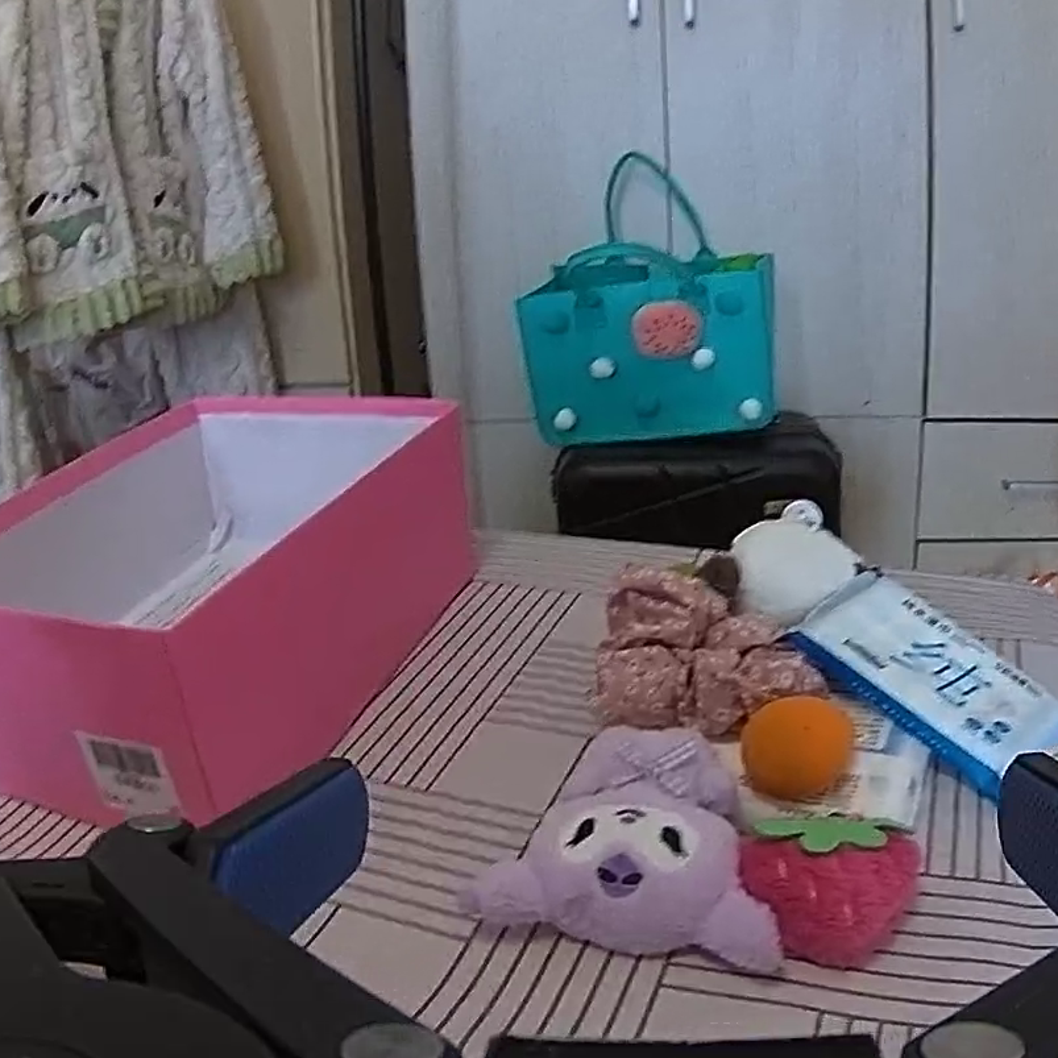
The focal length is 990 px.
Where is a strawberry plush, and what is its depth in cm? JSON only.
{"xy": [834, 884], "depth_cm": 31.2}
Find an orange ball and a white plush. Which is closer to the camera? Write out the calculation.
Orange ball: at (797, 746), depth ≈ 36.9 cm
White plush: at (801, 561), depth ≈ 48.0 cm
Depths: 36.9 < 48.0
Closer: orange ball
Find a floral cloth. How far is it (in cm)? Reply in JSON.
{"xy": [689, 660], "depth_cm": 41.5}
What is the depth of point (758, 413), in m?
1.185
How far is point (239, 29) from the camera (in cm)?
124.8
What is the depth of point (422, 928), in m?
0.334
